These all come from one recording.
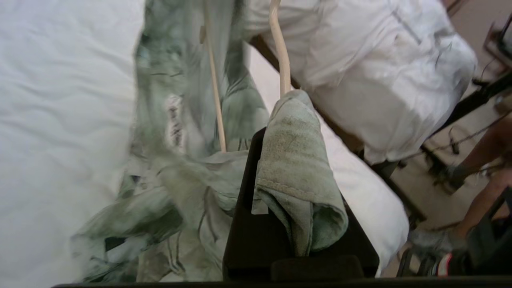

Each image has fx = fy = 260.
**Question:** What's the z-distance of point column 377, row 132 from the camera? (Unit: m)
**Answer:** ~0.970 m

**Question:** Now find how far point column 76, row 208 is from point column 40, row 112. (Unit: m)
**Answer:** ~0.152 m

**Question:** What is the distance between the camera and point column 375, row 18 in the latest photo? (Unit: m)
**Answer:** ~0.845 m

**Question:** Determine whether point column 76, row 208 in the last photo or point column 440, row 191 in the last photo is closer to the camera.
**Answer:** point column 76, row 208 in the last photo

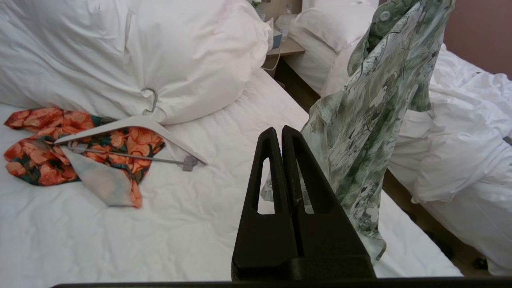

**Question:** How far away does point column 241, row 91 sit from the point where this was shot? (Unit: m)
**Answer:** ~1.131 m

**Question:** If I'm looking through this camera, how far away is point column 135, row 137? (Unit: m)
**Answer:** ~0.820 m

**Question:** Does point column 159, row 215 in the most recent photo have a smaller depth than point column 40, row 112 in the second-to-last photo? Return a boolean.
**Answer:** false

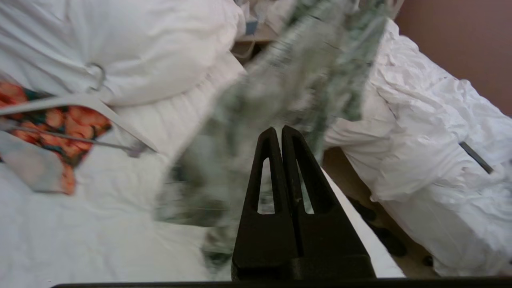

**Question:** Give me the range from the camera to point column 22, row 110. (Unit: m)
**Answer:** ~0.697 m

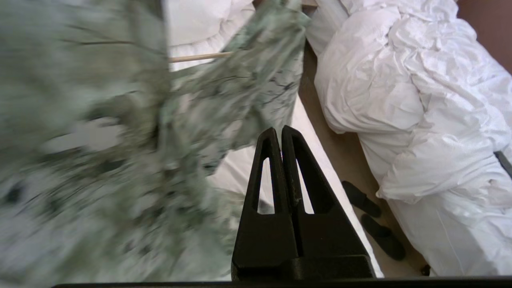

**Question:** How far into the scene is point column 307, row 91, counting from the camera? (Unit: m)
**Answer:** ~1.803 m

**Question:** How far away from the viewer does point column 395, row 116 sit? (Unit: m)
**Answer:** ~1.039 m

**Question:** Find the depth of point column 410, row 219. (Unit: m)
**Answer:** ~1.045 m

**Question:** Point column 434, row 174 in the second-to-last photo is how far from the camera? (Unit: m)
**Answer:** ~0.998 m

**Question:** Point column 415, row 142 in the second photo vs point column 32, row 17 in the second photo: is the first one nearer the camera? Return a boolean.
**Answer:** false

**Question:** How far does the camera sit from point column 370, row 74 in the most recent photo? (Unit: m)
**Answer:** ~1.138 m

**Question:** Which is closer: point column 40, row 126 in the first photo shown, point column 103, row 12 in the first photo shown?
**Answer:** point column 40, row 126 in the first photo shown

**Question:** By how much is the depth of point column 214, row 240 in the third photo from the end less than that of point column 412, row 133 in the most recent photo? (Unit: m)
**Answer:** 0.302 m

